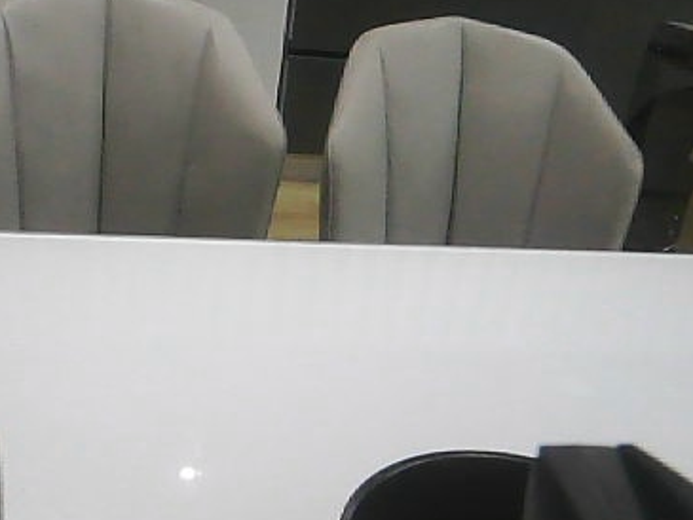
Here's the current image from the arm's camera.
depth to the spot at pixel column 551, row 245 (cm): 141.2
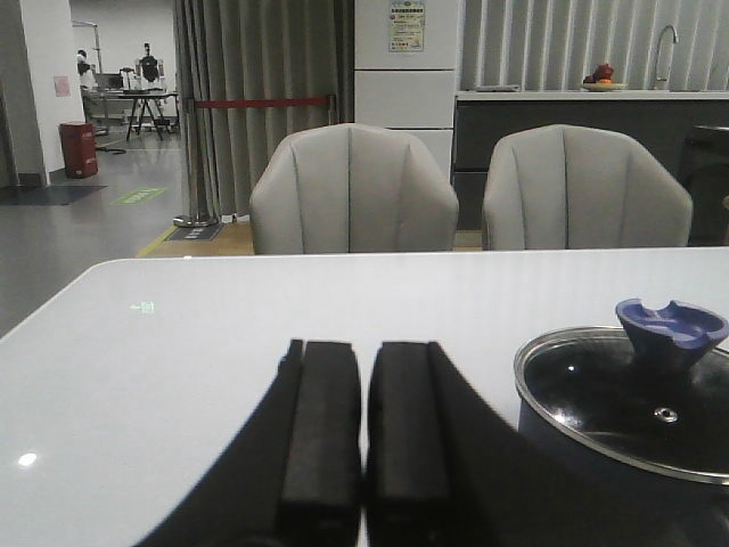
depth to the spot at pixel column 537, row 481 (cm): 7.1
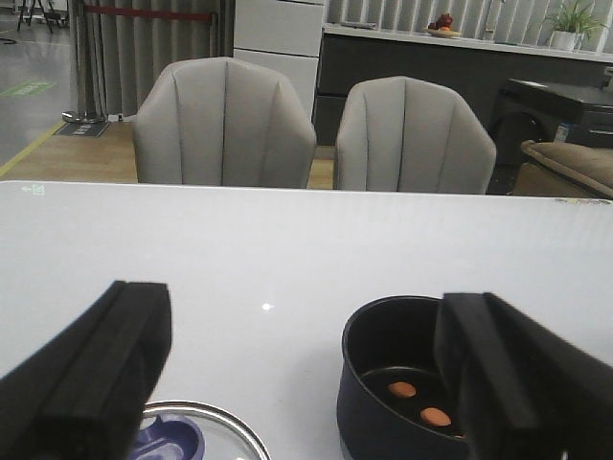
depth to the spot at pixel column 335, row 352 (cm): 50.6
